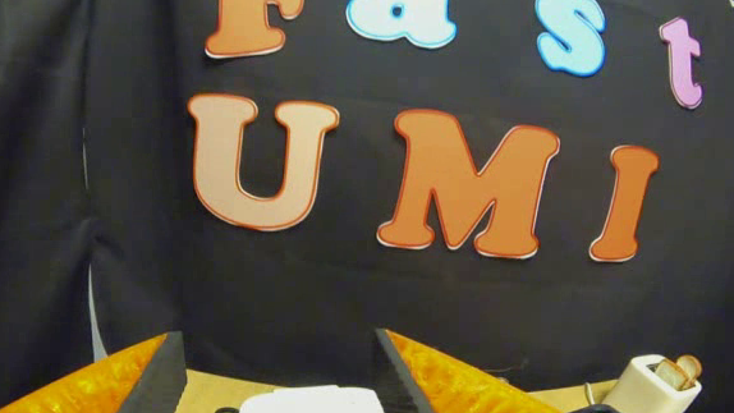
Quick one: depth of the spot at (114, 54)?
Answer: 771 millimeters
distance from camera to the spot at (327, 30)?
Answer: 782 millimeters
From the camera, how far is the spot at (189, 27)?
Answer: 770 millimeters
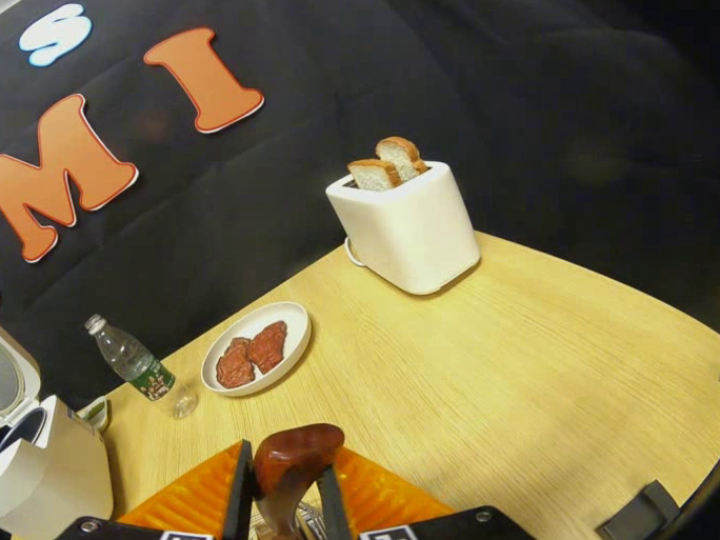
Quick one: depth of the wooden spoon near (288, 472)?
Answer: 98 millimeters
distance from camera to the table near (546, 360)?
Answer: 274 millimeters
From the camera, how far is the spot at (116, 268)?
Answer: 604 millimeters
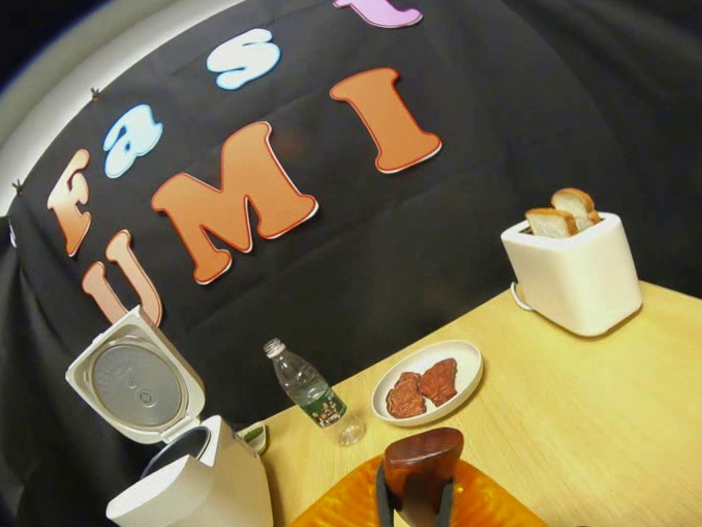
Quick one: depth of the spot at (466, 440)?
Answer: 327 millimeters
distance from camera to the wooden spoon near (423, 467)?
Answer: 83 millimeters
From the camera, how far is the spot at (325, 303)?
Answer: 776 millimeters
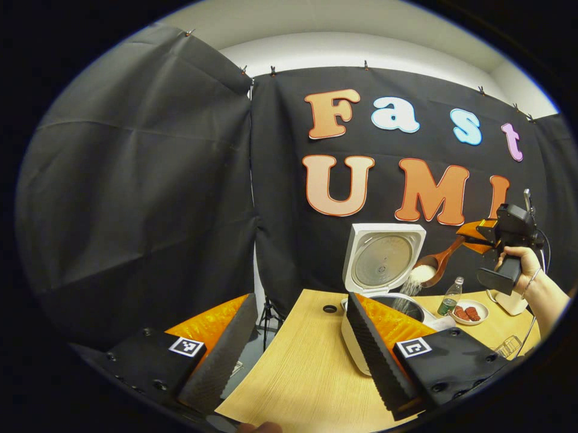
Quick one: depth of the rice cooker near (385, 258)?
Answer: 482 millimeters
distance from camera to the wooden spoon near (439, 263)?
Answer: 327 millimeters
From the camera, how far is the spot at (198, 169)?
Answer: 652 millimeters
